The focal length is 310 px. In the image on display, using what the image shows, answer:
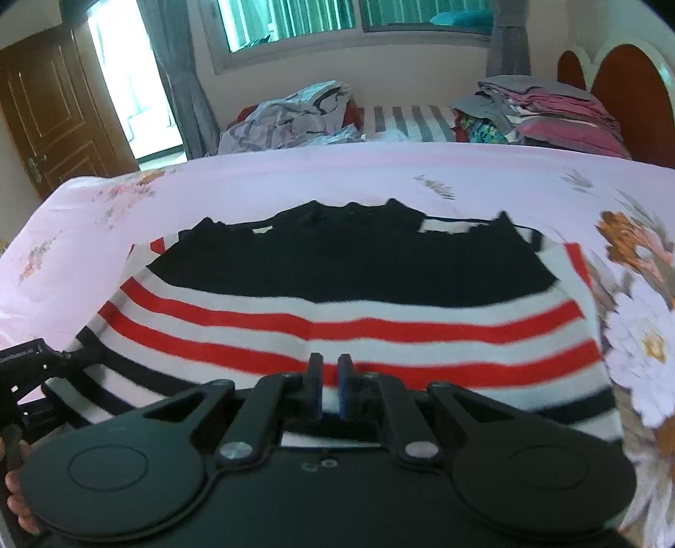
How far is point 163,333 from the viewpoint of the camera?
0.239 metres

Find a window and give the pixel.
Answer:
[349, 16]

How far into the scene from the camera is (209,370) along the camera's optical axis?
0.208m

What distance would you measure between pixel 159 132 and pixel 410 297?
402.1 centimetres

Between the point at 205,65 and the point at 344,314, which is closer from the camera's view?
the point at 344,314

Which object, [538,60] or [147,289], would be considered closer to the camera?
[147,289]

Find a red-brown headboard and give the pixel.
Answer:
[620,88]

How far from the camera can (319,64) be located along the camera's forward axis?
4.602ft

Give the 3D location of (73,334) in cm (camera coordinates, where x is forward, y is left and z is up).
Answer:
(26.9, 30.9, -5.6)

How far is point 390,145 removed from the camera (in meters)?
0.451

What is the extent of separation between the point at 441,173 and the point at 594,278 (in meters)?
0.234

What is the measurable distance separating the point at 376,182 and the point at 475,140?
886 millimetres

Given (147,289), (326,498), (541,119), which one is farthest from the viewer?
(541,119)

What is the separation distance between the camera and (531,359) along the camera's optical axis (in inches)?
7.09

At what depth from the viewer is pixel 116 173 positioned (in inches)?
76.61

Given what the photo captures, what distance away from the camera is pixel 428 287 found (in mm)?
243

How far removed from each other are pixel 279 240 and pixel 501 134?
2.905ft

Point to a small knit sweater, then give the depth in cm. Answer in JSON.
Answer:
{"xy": [346, 295], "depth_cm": 24.7}

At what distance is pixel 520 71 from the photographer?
120.0cm

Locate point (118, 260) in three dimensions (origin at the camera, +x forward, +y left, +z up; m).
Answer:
(0.350, 0.294, 0.036)

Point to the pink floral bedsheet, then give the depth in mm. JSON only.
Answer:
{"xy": [262, 177], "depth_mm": 433}

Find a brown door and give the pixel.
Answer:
(46,100)
